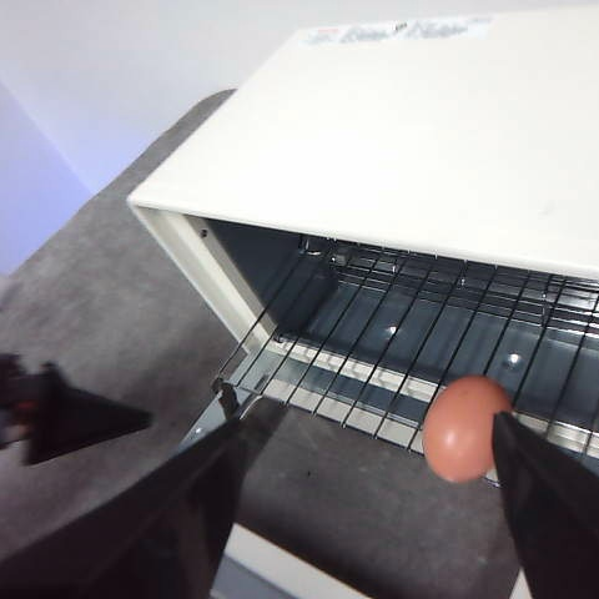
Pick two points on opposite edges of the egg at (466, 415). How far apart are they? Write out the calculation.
Physical span ~ 5.8 cm
Opposite edges: (449, 480), (478, 376)
Span in pixels = sqrt((478 - 449)**2 + (480 - 376)**2) = 108 px
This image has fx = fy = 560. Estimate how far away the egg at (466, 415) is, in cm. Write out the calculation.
Depth = focal length * physical span / span in pixels = 560 * 5.8 / 108 = 30.1 cm
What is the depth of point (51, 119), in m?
1.227
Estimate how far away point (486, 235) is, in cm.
23.5
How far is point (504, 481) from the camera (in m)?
0.111
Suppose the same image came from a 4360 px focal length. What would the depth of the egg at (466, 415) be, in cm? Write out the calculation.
Depth = focal length * physical span / span in pixels = 4360 * 5.8 / 108 = 234.1 cm
